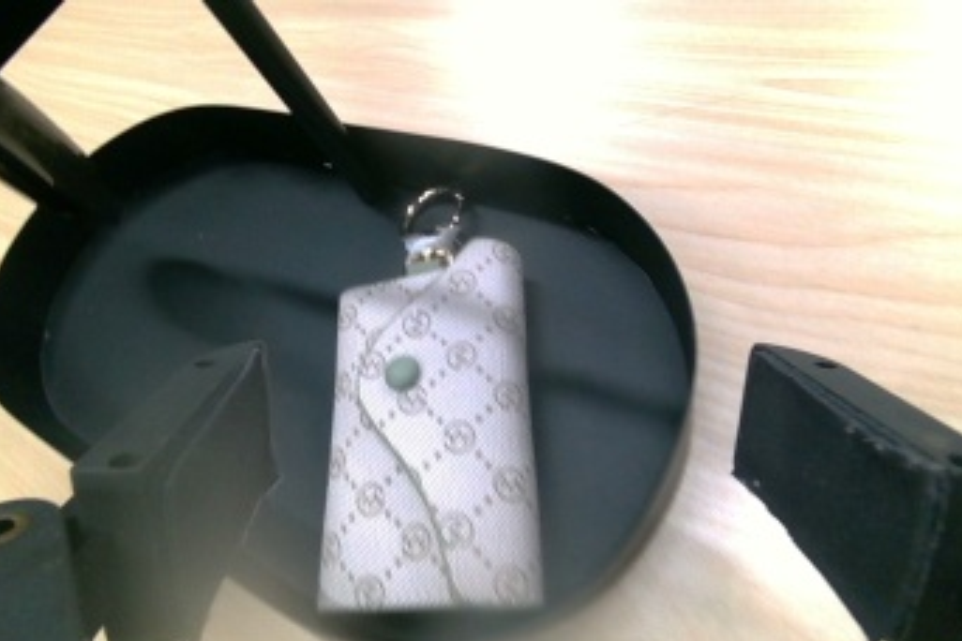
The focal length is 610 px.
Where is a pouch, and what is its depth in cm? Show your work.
Location: (440, 434)
Endpoints: (333, 418), (530, 418)
Apparent size = 530 - 333 = 197 px
True size ≈ 5.8 cm
Depth = focal length · true size / apparent size = 610 · 5.8 / 197 = 18.0 cm
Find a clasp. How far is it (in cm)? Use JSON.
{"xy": [434, 215], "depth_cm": 23.4}
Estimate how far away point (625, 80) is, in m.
0.241
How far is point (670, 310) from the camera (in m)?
0.182
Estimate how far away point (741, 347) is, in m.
0.179
